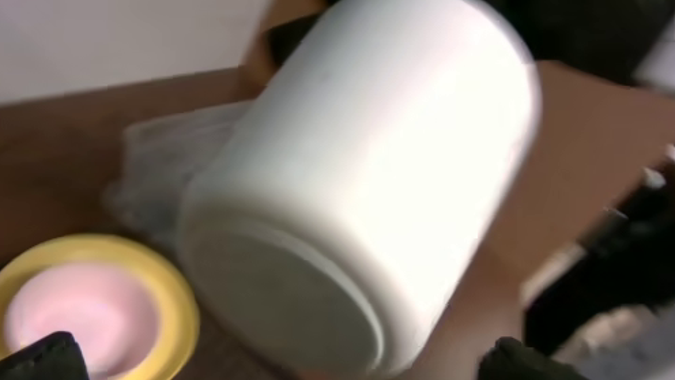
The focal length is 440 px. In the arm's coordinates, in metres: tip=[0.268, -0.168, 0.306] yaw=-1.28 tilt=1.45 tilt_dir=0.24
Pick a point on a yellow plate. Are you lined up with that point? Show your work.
Yellow plate: pixel (155, 362)
Where the gripper would land if it went straight down: (280, 357)
Error right in the image ≈ 0.006 m (measured in the arm's xy plane; from this camera angle, the point appears left of the landing spot)
Error up in the image ≈ 0.198 m
Image right, in the arm's axes = (cos(yaw), sin(yaw)) = (cos(-1.28), sin(-1.28)) = (0.287, -0.958)
Image up, in the arm's axes = (-sin(yaw), cos(yaw)) = (0.958, 0.287)
Move = error right × image right + error up × image up = 0.006 × (0.287, -0.958) + 0.198 × (0.958, 0.287) = (0.191, 0.051) m
New position = tip + move = (0.268, -0.168) + (0.191, 0.051) = (0.459, -0.117) m
Length of the move = √(0.191² + 0.051²) = 0.198 m
Lined up (within 0.02 m)? 0.198 ≥ 0.02, so no
